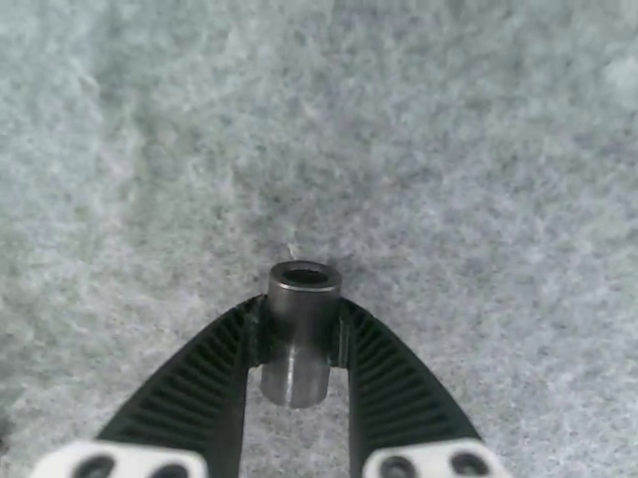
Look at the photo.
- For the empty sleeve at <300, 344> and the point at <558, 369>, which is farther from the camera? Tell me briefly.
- The point at <558, 369> is further away.
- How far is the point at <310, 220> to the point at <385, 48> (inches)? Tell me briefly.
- approx 1.8 in
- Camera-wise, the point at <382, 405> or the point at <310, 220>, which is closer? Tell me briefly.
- The point at <382, 405> is the nearer one.
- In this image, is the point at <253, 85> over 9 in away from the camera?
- no
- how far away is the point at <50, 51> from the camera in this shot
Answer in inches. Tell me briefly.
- That's 4.1 in.
